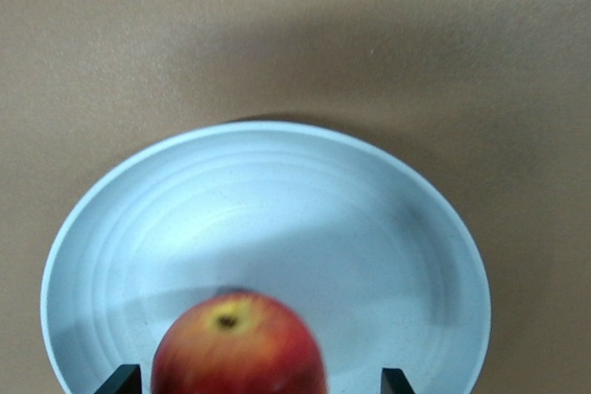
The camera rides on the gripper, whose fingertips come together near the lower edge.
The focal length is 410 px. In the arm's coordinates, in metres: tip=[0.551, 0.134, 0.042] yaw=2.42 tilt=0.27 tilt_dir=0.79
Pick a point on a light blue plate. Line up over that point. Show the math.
Light blue plate: at (263, 225)
Going straight down, the gripper lands at: (261, 391)
Gap right in the image ≈ 0.000 m
Gap up in the image ≈ 0.056 m
Image right, in the arm's axes = (cos(yaw), sin(yaw)) = (cos(2.42), sin(2.42)) = (-0.751, 0.661)
Image up, in the arm's axes = (-sin(yaw), cos(yaw)) = (-0.661, -0.751)
Move = gap right × image right + gap up × image up = 0.000 × (-0.751, 0.661) + 0.056 × (-0.661, -0.751) = (-0.037, -0.042) m
Goal = tip + move = (0.551, 0.134) + (-0.037, -0.042) = (0.514, 0.092) m
Distance to move = √((-0.037)² + (-0.042)²) = 0.056 m
Lined up already (within 0.02 m)? 0.056 ≥ 0.02, so no
